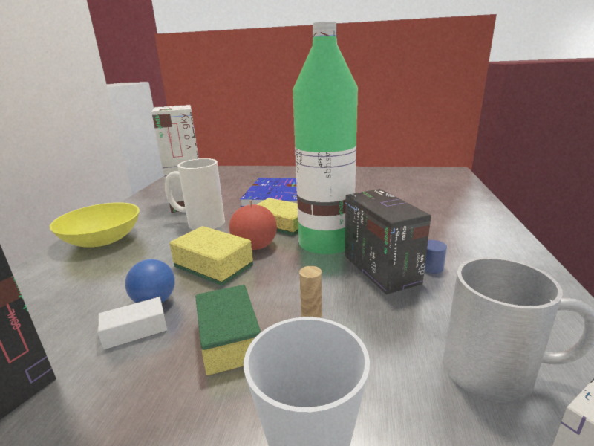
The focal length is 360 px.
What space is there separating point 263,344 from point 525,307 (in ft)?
0.636

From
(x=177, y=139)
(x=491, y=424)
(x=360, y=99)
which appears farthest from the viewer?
(x=360, y=99)

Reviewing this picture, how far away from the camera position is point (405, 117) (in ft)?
3.010

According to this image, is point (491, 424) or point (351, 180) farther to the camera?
point (351, 180)

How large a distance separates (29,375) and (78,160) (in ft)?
2.452

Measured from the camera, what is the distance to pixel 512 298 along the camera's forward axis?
0.337 metres

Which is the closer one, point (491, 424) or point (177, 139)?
point (491, 424)

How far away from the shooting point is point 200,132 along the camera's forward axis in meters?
1.019

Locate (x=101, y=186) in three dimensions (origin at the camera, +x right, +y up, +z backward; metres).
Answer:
(-0.547, 0.103, -1.018)

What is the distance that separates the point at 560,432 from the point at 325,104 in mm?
388

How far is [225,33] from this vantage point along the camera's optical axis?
904 millimetres

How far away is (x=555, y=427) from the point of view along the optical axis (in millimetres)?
285

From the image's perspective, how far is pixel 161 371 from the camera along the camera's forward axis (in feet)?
1.155

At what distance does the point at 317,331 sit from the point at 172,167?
524 mm

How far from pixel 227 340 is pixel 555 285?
0.919 feet

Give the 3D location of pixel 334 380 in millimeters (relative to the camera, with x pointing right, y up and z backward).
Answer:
(29, -121, -281)

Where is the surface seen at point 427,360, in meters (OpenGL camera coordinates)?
(0.126, -0.132, -0.352)

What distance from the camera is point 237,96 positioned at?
3.157 feet

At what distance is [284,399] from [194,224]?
41.7cm

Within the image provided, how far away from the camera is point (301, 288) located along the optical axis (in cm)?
39.7

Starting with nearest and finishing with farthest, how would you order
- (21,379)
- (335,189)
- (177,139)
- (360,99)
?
1. (21,379)
2. (335,189)
3. (177,139)
4. (360,99)

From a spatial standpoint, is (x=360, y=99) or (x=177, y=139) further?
(x=360, y=99)

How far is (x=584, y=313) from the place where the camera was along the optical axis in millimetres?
290
